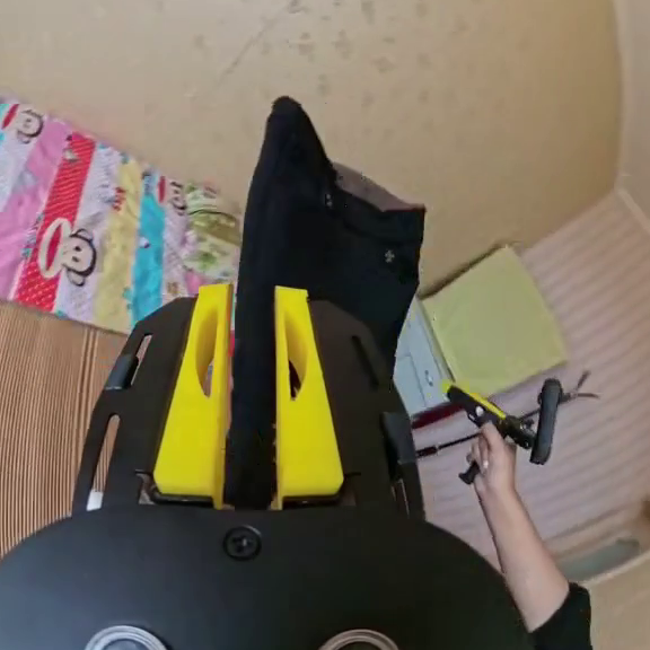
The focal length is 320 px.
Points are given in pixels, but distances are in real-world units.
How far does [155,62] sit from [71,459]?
1326 millimetres

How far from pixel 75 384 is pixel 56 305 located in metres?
0.226

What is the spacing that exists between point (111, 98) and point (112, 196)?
16.73 inches

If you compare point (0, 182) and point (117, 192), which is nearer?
point (0, 182)

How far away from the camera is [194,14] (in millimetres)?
703

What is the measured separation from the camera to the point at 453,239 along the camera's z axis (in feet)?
8.033

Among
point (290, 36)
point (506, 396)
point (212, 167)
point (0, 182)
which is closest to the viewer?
point (0, 182)

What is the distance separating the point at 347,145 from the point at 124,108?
1062 millimetres

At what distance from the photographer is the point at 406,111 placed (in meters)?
1.365

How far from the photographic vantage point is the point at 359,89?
120.2cm

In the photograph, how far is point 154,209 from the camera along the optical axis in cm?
108.1

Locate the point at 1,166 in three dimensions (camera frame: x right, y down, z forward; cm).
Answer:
(-95.7, -47.3, 53.5)

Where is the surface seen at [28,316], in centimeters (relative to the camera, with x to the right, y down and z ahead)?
(-71.4, -0.4, 54.7)

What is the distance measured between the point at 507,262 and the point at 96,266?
3037 mm

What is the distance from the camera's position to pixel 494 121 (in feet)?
5.023

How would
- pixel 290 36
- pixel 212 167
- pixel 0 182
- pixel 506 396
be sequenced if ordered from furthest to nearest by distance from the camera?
1. pixel 506 396
2. pixel 212 167
3. pixel 290 36
4. pixel 0 182

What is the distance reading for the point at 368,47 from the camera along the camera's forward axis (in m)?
1.032

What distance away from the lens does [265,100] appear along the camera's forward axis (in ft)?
3.639

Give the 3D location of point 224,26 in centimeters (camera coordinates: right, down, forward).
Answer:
(-31.0, -108.4, 78.6)

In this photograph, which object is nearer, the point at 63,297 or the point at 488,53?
the point at 63,297

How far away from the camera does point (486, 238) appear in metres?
2.562

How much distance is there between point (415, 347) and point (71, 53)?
10.381ft

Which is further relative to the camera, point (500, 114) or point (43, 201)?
point (500, 114)
